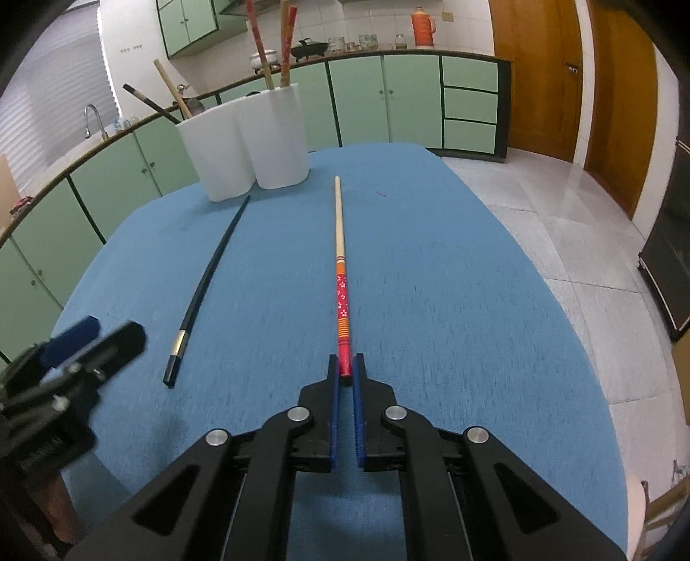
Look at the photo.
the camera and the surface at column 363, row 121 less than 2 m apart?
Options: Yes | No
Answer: Yes
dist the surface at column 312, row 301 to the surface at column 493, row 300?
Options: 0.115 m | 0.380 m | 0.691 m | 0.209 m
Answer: 0.115 m
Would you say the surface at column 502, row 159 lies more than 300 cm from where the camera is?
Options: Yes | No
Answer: No
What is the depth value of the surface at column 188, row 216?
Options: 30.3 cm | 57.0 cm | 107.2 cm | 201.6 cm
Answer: 30.3 cm
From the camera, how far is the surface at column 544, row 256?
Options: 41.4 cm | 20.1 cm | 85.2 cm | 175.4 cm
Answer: 85.2 cm
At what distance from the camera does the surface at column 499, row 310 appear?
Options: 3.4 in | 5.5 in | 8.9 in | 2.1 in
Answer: 5.5 in
